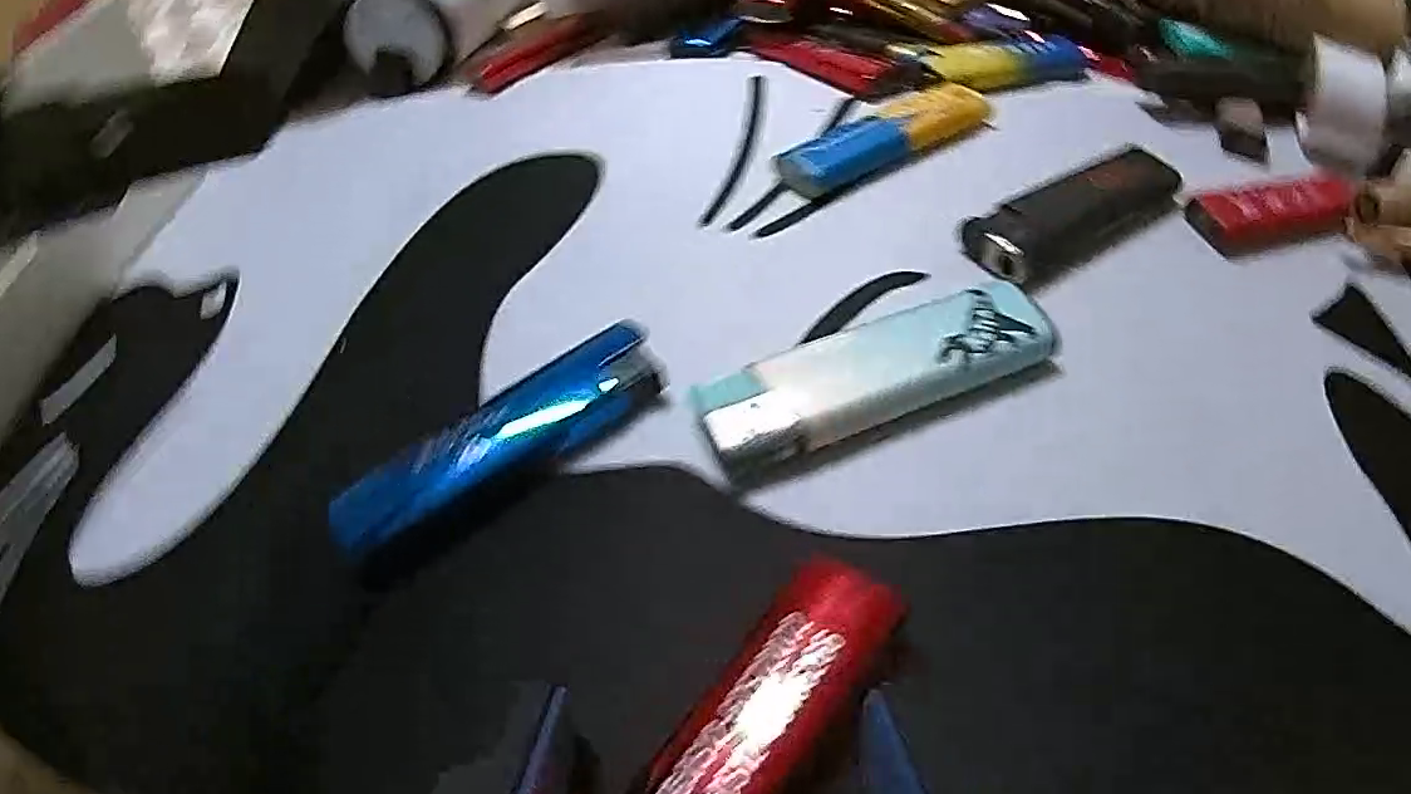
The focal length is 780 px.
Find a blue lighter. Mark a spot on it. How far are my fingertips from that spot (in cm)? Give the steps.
Where the fingertips would meet: at (723, 717), depth: about 12.9 cm
Blue lighter: at (492, 439), depth: about 15.9 cm
Ahead = object depth - fingertip depth = 15.9 - 12.9 = 3.0 cm
Right of the fingertips: about -4.8 cm
Down from the fingertips: about -5.0 cm
Distance = sqrt(ahead^2 + right^2 + down^2) = sqrt(3.0^2 + (-4.8)^2 + (-5.0)^2) = 7.6 cm
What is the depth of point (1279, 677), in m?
0.117
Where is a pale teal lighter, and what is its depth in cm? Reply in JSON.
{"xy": [875, 382], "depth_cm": 15.4}
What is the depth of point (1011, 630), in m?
0.132
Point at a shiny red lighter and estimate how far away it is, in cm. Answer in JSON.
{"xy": [762, 746], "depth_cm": 11.1}
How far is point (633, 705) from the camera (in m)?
0.134
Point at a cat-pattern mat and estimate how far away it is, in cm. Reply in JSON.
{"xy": [1277, 646], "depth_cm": 12.0}
